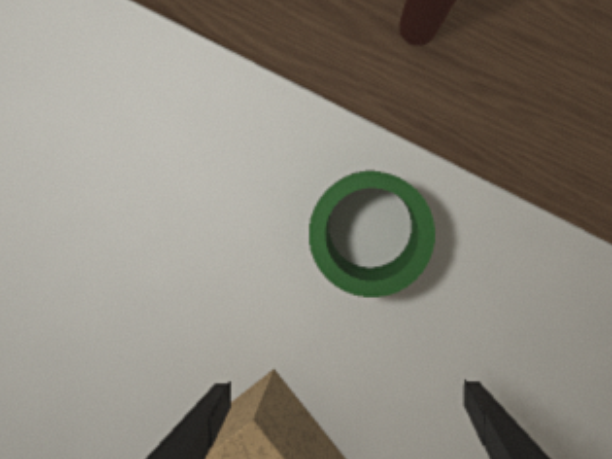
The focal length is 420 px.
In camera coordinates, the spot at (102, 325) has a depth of 43.7 centimetres.
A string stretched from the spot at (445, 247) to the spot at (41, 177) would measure 38.0 centimetres.
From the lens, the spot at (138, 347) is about 43.6 centimetres away.
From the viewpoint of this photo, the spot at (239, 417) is 37.2 centimetres away.
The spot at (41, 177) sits 42.3 centimetres from the camera.
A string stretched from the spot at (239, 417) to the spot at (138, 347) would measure 12.7 centimetres.
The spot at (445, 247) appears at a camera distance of 38.5 centimetres.
